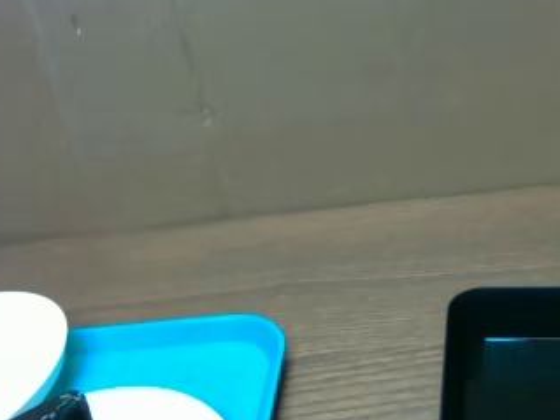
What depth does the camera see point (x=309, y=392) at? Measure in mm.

It's roughly 375 millimetres from the lens.

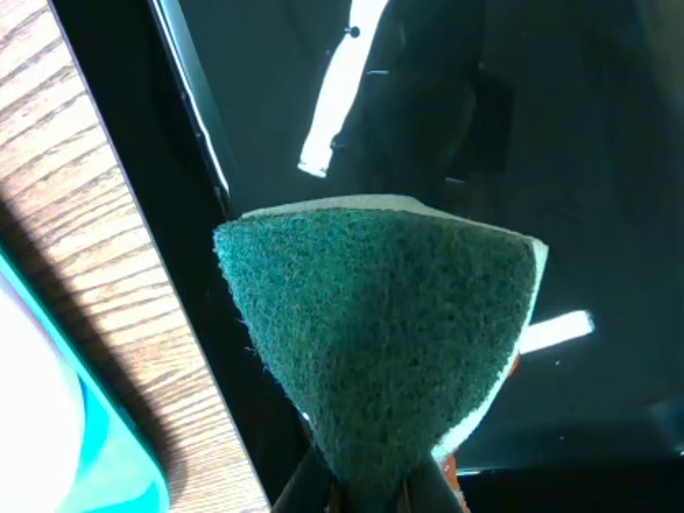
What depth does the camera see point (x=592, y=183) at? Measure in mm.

It's roughly 179 millimetres from the lens.

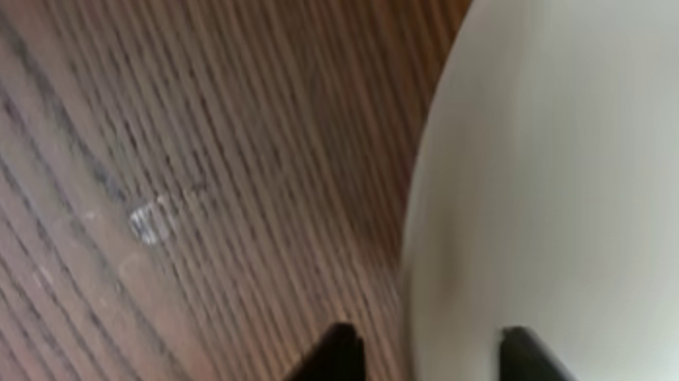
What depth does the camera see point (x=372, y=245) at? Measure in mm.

It's roughly 162 millimetres from the lens.

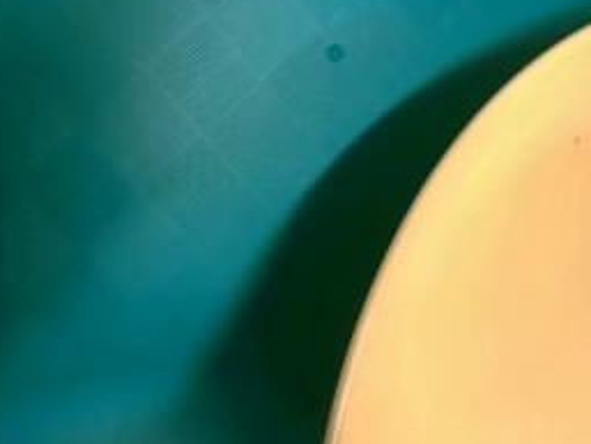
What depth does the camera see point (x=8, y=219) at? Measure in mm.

It's roughly 110 millimetres from the lens.

